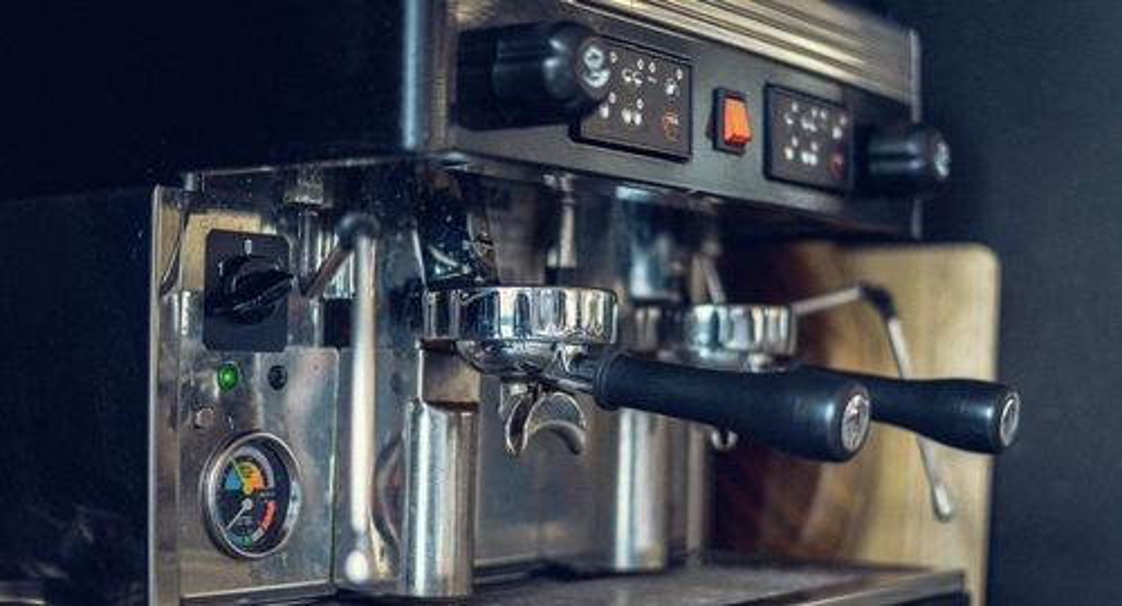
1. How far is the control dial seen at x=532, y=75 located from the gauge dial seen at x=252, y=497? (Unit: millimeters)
215 millimetres
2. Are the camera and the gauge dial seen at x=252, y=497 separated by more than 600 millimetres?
yes
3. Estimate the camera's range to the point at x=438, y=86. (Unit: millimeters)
981 millimetres
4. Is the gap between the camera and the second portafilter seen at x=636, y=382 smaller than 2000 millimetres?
yes
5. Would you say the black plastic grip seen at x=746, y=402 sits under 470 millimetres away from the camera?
no
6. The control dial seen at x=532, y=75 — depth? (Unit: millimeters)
986 millimetres
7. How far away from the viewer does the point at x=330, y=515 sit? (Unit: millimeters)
1100 millimetres
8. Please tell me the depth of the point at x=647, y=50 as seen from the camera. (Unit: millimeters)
1090 millimetres
